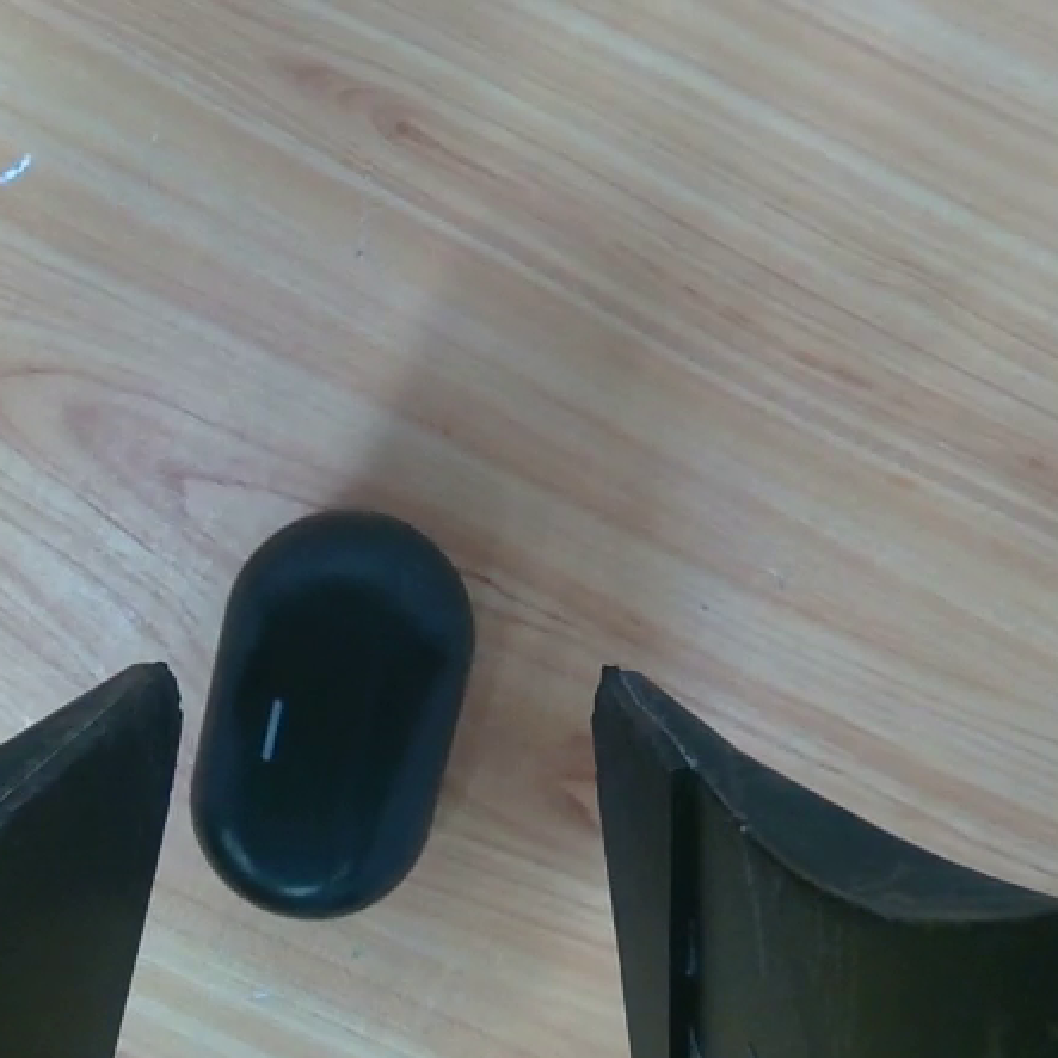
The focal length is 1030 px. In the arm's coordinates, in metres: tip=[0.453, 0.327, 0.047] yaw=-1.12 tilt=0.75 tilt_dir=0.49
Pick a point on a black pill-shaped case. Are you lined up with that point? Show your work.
Black pill-shaped case: at (342, 669)
Going straight down, the gripper lands at: (373, 685)
Gap right in the image ≈ -0.004 m
Gap up in the image ≈ 0.003 m
Image right, in the arm's axes = (cos(yaw), sin(yaw)) = (cos(-1.12), sin(-1.12)) = (0.436, -0.900)
Image up, in the arm's axes = (-sin(yaw), cos(yaw)) = (0.900, 0.436)
Move = gap right × image right + gap up × image up = -0.004 × (0.436, -0.900) + 0.003 × (0.900, 0.436) = (0.001, 0.005) m
Goal = tip + move = (0.453, 0.327) + (0.001, 0.005) = (0.454, 0.332) m
Distance to move = √(0.001² + 0.005²) = 0.005 m
Lined up (within 0.02 m)? 0.005 < 0.02, so yes
